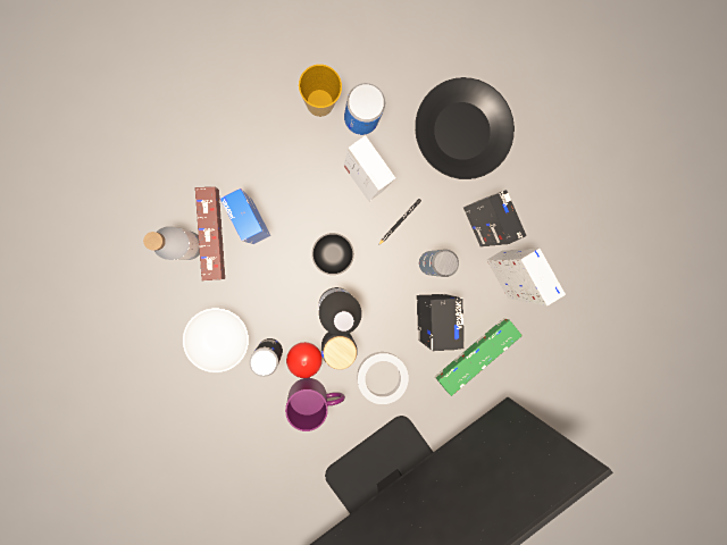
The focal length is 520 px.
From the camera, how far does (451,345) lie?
3.217 ft

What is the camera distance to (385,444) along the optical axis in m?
1.10

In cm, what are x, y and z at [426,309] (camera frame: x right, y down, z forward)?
(12.3, 7.2, 101.6)

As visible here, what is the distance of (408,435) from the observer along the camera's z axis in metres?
1.11

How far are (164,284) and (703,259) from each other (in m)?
1.19

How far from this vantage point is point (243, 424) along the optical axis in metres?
1.09

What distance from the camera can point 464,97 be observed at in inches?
43.63

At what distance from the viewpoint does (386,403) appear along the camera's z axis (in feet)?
3.58

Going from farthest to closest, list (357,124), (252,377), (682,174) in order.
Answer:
(682,174)
(252,377)
(357,124)

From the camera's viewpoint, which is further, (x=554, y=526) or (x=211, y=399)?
(x=554, y=526)

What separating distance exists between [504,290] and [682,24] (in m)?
0.72

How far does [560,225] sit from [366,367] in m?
0.53

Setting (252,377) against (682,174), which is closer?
(252,377)

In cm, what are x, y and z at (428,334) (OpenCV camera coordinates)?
(12.6, 12.0, 100.5)

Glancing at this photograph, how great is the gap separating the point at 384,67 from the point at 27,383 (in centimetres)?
97.8

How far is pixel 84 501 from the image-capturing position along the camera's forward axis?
3.483 ft

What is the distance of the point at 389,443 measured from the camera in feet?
3.63
